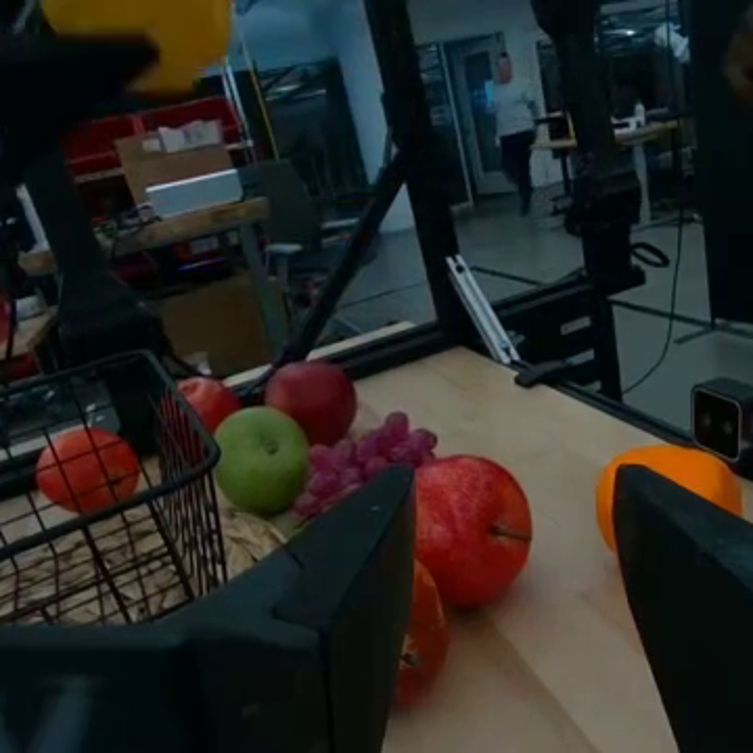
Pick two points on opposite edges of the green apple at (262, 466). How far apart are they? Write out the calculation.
Actual size ~ 8.2 cm
Edge pixels: (262, 408), (262, 515)
Size in pixels = 515 - 408 = 107 px
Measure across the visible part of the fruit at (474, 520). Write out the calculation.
Actual size ~ 8.0 cm
Edge pixels: (474, 457), (474, 605)
Size in pixels = 605 - 457 = 148 px
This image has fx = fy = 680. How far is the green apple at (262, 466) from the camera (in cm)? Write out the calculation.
Distance = focal length * actual size / size in pixels = 680 * 8.2 / 107 = 52.1 cm
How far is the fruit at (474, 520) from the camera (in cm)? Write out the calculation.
Distance = focal length * actual size / size in pixels = 680 * 8.0 / 148 = 36.8 cm
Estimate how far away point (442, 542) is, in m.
0.35
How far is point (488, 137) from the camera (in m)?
5.01
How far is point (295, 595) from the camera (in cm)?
6.4
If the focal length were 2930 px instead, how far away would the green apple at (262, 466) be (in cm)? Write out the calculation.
Distance = focal length * actual size / size in pixels = 2930 * 8.2 / 107 = 224.5 cm
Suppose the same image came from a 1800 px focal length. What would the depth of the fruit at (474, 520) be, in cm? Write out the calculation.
Distance = focal length * actual size / size in pixels = 1800 * 8.0 / 148 = 97.3 cm
